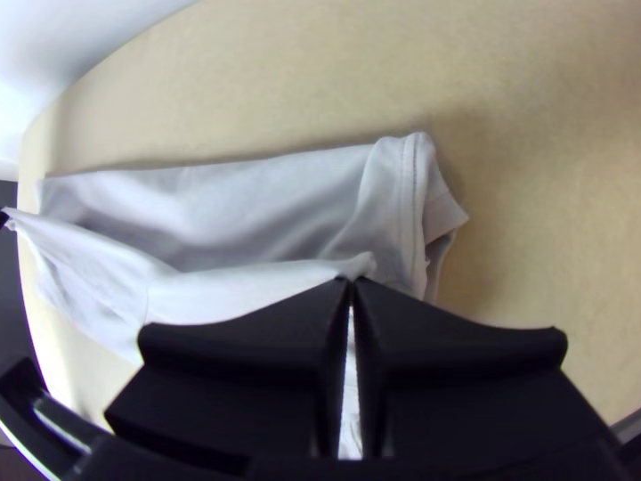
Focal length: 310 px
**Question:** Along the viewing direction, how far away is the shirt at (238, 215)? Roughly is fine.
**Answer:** Somewhere near 20 cm.

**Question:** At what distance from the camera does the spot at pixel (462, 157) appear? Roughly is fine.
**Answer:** 16 cm, roughly.

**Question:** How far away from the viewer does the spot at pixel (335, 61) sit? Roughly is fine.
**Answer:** The depth is 18 cm.

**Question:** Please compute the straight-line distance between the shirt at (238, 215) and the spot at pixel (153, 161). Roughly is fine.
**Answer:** ~13 cm

